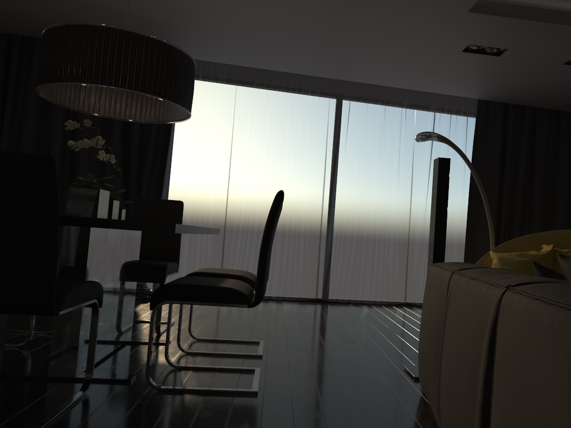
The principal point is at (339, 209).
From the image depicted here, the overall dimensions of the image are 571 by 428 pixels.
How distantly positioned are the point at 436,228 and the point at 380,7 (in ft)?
6.02

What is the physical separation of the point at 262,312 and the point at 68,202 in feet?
8.39

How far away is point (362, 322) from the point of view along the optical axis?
4.50m

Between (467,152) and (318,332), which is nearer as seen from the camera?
(318,332)

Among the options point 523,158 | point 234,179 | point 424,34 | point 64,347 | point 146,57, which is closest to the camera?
point 64,347

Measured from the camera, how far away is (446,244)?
20.0 feet

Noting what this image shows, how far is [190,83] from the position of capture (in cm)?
280

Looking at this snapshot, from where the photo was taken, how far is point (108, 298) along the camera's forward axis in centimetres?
266

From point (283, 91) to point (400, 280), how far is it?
2649mm

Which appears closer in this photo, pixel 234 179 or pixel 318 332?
pixel 318 332

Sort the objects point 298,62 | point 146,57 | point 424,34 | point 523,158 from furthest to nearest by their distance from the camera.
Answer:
point 523,158 → point 298,62 → point 424,34 → point 146,57

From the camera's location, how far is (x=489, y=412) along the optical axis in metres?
1.19

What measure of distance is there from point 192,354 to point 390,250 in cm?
339

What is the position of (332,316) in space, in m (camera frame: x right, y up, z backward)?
(-0.07, -1.04, -4.73)

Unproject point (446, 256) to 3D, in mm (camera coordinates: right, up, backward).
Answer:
(1330, -589, -6074)

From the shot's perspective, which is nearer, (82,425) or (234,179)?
(82,425)

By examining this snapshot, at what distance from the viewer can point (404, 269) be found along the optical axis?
5965 millimetres

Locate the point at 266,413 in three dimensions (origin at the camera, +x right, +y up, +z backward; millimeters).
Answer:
(-303, -852, -2041)

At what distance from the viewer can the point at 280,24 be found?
4102 millimetres

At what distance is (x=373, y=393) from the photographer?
2417 mm

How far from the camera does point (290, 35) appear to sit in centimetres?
430

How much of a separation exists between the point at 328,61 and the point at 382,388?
3362 mm

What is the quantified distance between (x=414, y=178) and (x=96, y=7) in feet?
12.4
